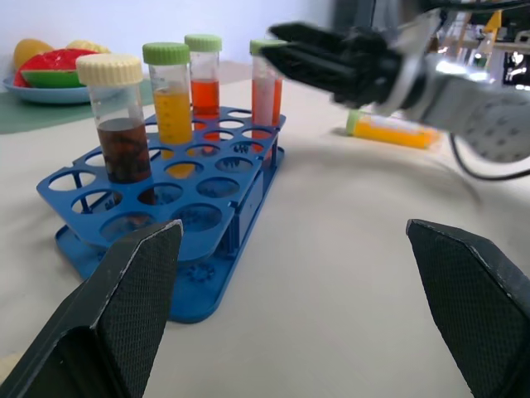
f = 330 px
Of the statements the test tube at pixel (113, 76) is nearer or the blank-labelled yellow tube at pixel (391, 130) is nearer, regarding closeness to the lens, which one holds?

The test tube is nearer

Which side of the frame should the arm head for if it wants to touch the blank-labelled yellow tube at pixel (391, 130): right or left?

Right

Cutting the print down the middle and keeping only the left piece, would you still have most of the test tube at pixel (113, 76)?

Yes

To keep a napkin apart from the blank-labelled yellow tube at pixel (391, 130), which side of the photo, right or left, should it be placed on?

Left

